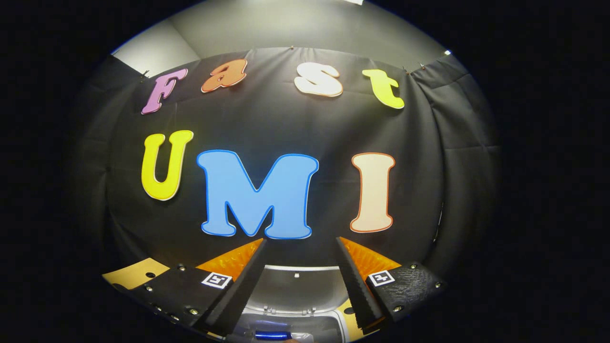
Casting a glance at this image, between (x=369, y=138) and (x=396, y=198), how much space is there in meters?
0.25

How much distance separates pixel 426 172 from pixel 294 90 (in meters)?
0.61

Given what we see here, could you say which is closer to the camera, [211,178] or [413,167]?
[211,178]

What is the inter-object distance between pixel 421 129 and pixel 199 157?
847 millimetres

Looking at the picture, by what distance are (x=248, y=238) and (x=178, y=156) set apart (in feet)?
1.25

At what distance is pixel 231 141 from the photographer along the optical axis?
40.8 centimetres

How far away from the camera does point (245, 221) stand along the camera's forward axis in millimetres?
387

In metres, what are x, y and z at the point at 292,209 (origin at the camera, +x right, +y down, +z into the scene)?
(-0.026, 0.105, 0.403)

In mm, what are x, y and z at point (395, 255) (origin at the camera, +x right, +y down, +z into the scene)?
(357, 343, 415)

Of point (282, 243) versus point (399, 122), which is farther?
point (399, 122)

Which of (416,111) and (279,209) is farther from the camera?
(416,111)

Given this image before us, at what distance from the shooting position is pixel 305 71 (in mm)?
474

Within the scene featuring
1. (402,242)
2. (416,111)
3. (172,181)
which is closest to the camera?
(172,181)

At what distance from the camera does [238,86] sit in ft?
1.42

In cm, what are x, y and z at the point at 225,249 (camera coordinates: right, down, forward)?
(-24.1, 26.5, 37.7)

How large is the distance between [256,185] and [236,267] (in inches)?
12.95

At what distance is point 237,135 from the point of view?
41.2 cm

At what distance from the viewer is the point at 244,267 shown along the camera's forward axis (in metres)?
0.09

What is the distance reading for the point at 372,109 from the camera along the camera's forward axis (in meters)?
0.47

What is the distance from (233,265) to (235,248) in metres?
0.38

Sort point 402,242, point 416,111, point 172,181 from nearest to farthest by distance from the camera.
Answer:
1. point 172,181
2. point 402,242
3. point 416,111

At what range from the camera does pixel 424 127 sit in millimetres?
469

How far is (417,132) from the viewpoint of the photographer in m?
0.47
